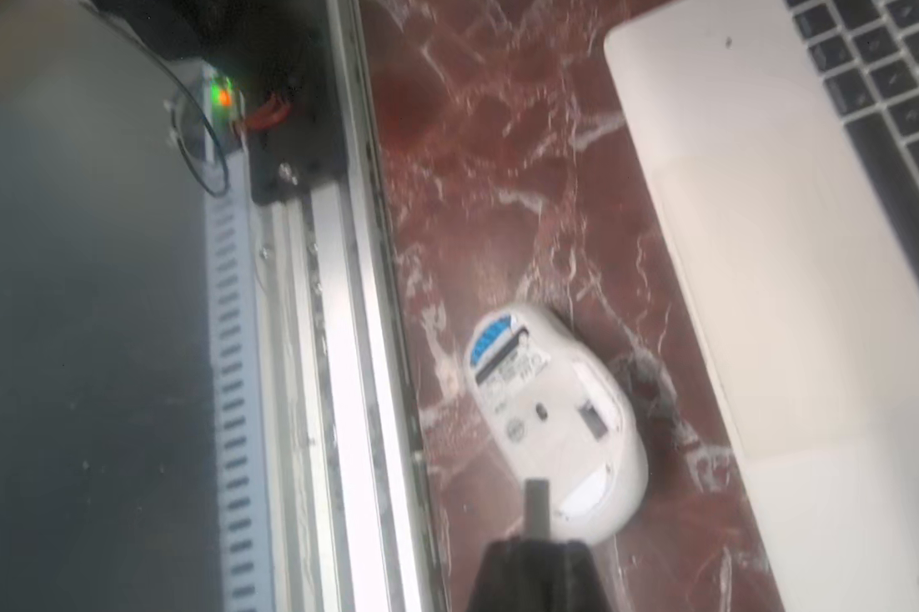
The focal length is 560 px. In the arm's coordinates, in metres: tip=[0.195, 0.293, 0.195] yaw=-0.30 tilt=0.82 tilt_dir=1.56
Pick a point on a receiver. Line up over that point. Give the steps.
Receiver: at (536, 502)
Where the gripper would land: (641, 497)
Offset right in the image ≈ -0.002 m
Offset up in the image ≈ 0.009 m
Image right, in the arm's axes = (cos(yaw), sin(yaw)) = (cos(-0.30), sin(-0.30)) = (0.955, -0.296)
Image up, in the arm's axes = (-sin(yaw), cos(yaw)) = (0.296, 0.955)
Move = offset right × image right + offset up × image up = -0.002 × (0.955, -0.296) + 0.009 × (0.296, 0.955) = (0.001, 0.009) m
Goal = tip + move = (0.195, 0.293) + (0.001, 0.009) = (0.196, 0.302) m
Distance to move = √(0.001² + 0.009²) = 0.009 m
Lined up to begin with (within 0.02 m)? 0.009 < 0.02, so yes
